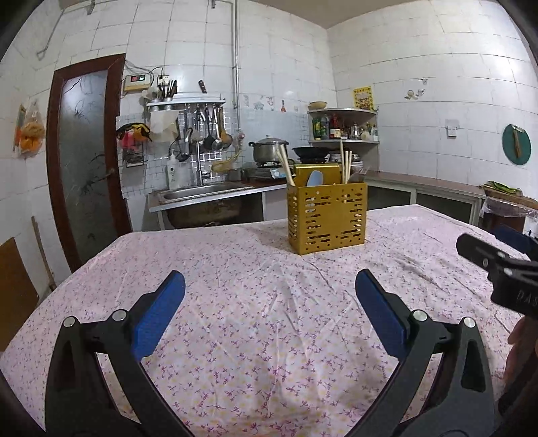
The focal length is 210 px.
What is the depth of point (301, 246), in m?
0.382
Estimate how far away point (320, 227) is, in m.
0.379
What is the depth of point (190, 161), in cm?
139.4
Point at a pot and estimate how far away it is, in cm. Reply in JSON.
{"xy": [266, 148], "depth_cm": 135.5}
